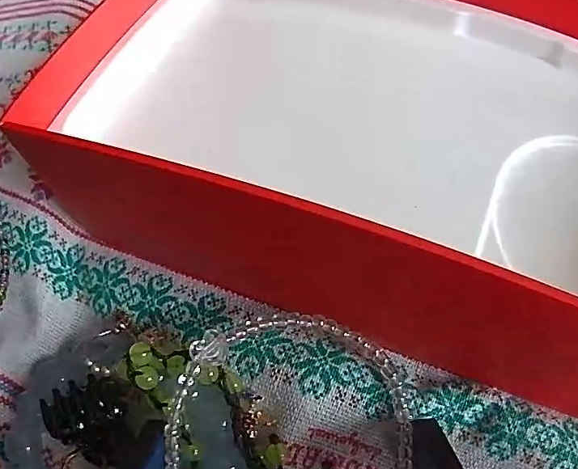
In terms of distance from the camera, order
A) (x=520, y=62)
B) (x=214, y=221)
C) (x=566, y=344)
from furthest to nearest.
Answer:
(x=520, y=62) > (x=214, y=221) > (x=566, y=344)

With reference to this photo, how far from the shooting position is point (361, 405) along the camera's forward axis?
116 millimetres

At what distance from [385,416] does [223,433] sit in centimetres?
4.1

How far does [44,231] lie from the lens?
149 mm

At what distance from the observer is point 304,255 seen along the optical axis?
0.319ft

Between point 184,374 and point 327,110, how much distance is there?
0.076 m

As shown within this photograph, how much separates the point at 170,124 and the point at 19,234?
2.59 inches

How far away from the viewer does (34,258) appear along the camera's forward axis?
145 millimetres

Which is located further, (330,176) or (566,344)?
(330,176)

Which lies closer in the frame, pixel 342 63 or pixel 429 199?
pixel 429 199

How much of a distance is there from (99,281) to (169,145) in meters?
0.052

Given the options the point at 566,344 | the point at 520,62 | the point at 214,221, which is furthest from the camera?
the point at 520,62

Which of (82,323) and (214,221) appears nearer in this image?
(214,221)

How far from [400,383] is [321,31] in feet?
0.322

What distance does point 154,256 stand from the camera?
0.140 metres

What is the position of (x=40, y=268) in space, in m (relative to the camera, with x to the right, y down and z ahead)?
(-0.079, 0.009, 0.145)

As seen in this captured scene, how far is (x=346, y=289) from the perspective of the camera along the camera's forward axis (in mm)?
102

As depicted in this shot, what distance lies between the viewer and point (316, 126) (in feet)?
0.396

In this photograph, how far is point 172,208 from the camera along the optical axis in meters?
0.105

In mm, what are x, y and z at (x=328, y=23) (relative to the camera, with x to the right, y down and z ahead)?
(11, -62, 136)

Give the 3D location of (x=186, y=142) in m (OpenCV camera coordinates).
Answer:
(-0.026, -0.024, 0.122)

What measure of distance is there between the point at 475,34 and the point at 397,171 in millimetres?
53

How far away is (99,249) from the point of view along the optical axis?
0.152m
